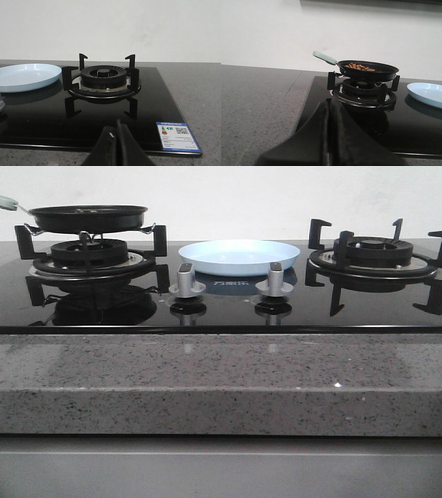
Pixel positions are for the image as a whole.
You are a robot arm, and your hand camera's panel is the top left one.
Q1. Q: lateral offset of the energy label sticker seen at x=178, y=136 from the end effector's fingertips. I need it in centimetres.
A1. Right: 8.8 centimetres

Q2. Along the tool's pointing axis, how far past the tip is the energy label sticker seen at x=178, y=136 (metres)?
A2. About 0.125 metres

